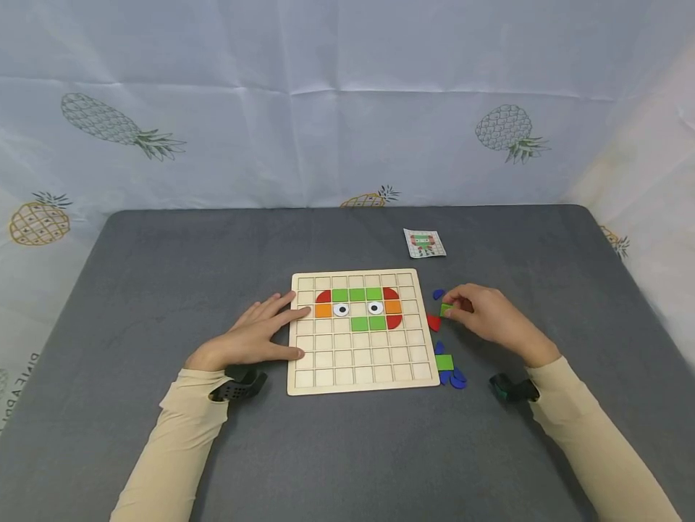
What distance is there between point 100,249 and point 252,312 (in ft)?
1.097

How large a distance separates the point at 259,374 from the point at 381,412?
0.180 m

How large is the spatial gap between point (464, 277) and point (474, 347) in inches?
5.66

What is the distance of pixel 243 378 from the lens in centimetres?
45.0

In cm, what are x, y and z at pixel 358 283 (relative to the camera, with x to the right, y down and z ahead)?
(2.0, 4.5, 58.7)

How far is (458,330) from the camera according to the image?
544 mm

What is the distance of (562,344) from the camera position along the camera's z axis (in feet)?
1.750

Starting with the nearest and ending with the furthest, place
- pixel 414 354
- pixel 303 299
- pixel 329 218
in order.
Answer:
1. pixel 414 354
2. pixel 303 299
3. pixel 329 218

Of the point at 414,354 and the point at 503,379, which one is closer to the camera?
the point at 503,379

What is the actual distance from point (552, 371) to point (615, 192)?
0.482 meters

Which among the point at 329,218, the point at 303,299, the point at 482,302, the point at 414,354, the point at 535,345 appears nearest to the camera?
the point at 535,345

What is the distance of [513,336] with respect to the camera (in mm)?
422

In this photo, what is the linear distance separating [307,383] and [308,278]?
0.195 metres

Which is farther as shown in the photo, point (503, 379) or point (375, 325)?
point (375, 325)

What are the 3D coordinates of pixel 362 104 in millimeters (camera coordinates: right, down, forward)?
(22, -262, 504)

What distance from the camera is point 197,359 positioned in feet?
1.358

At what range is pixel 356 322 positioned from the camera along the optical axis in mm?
544

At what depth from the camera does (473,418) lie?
0.463 m

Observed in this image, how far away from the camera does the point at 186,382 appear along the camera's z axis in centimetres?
40.1

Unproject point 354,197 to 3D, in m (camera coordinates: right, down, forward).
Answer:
(0.014, -0.143, 0.678)

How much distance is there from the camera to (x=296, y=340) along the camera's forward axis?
527 mm

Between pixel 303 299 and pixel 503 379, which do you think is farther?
pixel 303 299

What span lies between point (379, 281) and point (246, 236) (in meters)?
0.273
